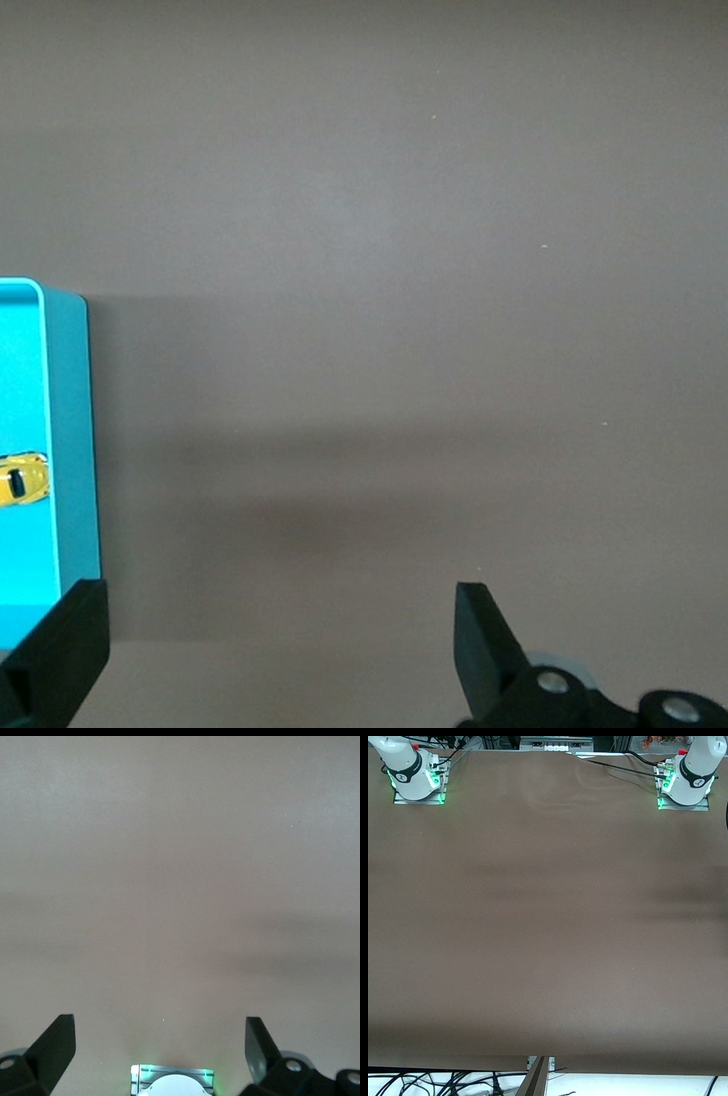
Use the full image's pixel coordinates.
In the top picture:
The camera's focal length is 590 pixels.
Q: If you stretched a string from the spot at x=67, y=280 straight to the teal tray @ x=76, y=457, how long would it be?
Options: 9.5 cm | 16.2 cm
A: 16.2 cm
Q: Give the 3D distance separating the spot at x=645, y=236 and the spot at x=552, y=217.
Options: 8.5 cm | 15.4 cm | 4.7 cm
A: 8.5 cm
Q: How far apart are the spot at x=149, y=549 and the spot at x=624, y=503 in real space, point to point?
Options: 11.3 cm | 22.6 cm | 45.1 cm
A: 45.1 cm
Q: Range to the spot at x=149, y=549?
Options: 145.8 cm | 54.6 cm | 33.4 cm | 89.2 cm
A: 54.6 cm
